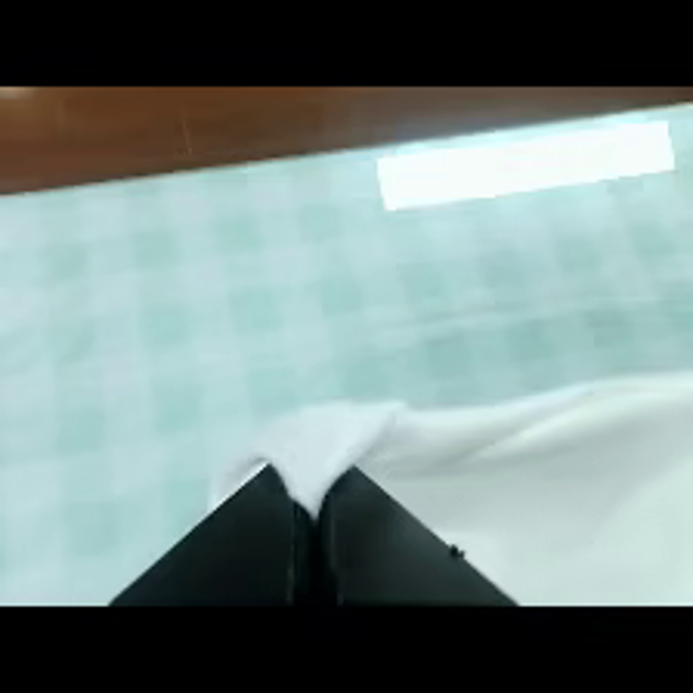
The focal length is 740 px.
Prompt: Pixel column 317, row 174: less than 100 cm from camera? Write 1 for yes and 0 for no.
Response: 1

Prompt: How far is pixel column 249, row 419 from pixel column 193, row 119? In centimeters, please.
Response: 31.6 cm

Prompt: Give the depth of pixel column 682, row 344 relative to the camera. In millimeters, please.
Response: 661 mm

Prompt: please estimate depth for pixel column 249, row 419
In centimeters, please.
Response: 59.6 cm

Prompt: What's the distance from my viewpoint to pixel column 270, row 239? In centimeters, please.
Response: 67.3 cm

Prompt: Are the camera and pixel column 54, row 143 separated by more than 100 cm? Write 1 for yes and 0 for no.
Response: 0

